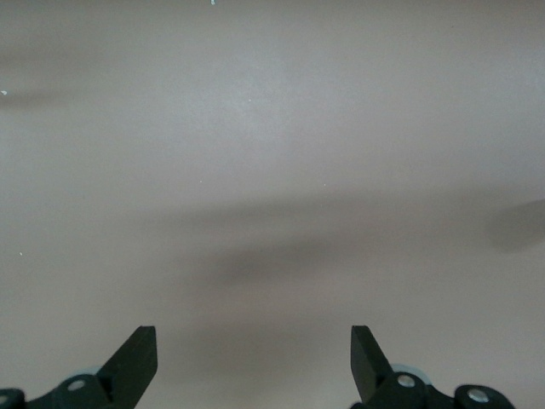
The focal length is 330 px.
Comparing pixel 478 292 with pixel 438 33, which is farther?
pixel 478 292

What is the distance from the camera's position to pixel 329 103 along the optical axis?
49.8 cm

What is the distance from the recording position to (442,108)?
0.508 metres

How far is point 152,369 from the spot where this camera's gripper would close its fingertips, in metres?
0.049

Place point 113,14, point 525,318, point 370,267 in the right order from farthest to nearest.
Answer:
point 525,318, point 370,267, point 113,14

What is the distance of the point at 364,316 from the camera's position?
576mm

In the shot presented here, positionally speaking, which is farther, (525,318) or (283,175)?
(525,318)

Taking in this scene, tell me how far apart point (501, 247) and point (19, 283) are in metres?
0.810

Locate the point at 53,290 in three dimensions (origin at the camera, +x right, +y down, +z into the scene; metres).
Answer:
(-0.366, 0.136, 0.539)

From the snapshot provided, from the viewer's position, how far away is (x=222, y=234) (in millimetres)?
533

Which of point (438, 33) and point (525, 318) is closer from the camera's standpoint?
point (438, 33)

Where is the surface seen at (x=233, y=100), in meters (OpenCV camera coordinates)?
(-0.062, -0.161, 0.490)

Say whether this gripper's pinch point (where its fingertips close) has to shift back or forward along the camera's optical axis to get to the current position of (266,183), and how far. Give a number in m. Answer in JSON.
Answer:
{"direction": "forward", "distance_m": 0.355}

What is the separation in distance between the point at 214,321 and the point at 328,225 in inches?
10.03

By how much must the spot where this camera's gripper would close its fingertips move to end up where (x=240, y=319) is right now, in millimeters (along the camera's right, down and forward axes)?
(-49, 128, 402)

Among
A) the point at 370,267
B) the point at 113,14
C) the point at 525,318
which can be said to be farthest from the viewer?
the point at 525,318

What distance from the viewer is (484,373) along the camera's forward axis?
0.615 metres

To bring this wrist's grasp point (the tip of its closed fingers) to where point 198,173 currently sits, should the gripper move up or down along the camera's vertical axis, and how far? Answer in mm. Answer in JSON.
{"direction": "up", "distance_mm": 116}

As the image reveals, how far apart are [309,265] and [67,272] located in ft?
1.299

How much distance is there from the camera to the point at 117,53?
0.468 m

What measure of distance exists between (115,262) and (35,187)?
0.164 metres

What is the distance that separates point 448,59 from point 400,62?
0.074 m

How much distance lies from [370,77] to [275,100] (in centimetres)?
14.6

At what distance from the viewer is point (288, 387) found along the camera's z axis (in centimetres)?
59.9

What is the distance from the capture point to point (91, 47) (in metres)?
0.465

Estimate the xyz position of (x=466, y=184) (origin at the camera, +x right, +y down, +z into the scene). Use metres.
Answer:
(0.312, -0.039, 0.536)

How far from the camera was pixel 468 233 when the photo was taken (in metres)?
0.554
